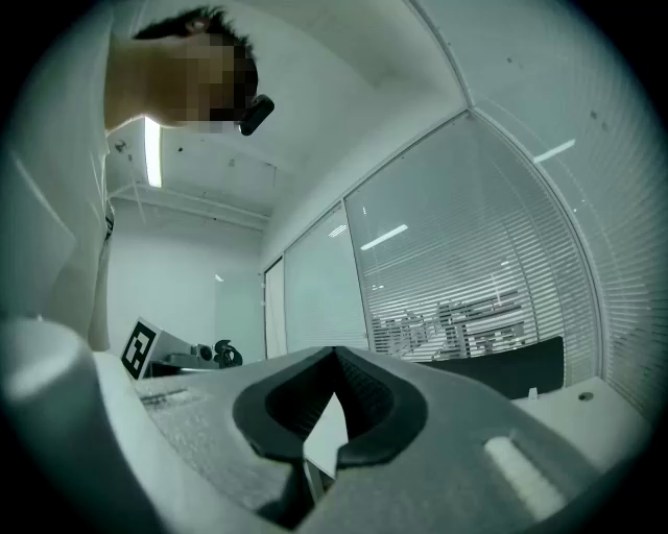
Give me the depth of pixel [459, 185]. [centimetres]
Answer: 68.0 cm
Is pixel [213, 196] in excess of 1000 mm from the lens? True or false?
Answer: True
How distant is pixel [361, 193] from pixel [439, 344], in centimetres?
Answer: 119.5 cm
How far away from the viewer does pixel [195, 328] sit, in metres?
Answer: 1.770 m
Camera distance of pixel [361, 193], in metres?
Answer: 1.238 m
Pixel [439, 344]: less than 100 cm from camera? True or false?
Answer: True
